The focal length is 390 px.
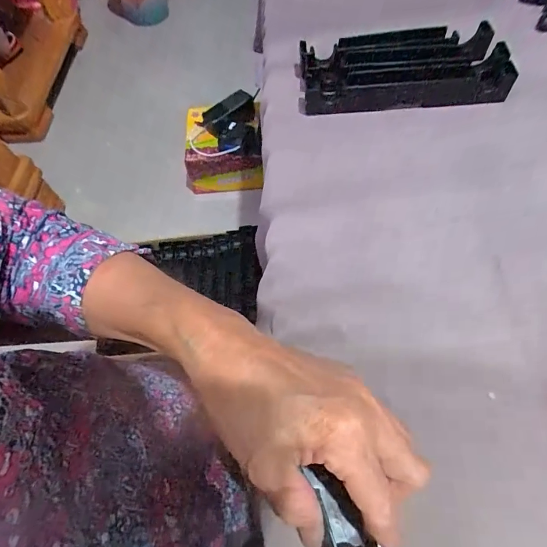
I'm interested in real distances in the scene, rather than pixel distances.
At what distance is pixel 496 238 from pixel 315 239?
0.15 m

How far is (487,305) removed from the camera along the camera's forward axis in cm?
28.8

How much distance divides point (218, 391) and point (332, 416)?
2.24 inches

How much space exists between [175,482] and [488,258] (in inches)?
11.83

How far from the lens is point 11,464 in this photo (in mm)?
186

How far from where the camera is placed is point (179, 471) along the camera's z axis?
29.7cm

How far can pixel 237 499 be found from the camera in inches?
12.89

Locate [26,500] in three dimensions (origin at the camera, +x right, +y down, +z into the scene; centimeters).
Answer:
(-12.1, 11.2, 19.0)

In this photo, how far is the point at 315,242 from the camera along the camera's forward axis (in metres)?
0.32

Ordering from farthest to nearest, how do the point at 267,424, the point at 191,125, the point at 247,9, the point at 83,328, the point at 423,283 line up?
1. the point at 191,125
2. the point at 247,9
3. the point at 423,283
4. the point at 83,328
5. the point at 267,424

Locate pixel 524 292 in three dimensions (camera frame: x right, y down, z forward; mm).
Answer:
(192, 15, 295)

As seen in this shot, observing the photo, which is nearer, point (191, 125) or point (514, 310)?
point (514, 310)

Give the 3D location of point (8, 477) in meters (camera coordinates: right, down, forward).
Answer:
(-0.125, 0.096, 0.182)

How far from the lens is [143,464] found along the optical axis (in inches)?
11.02

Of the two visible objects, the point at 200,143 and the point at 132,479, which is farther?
the point at 200,143

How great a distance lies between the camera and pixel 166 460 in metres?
0.29

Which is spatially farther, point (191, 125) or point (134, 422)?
point (191, 125)

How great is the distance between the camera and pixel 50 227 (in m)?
0.28

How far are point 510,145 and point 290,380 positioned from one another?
323 mm

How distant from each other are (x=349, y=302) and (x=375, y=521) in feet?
0.48

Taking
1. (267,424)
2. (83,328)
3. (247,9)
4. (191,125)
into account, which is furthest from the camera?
(191,125)

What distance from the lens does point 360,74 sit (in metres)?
0.39

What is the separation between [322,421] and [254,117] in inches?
35.40
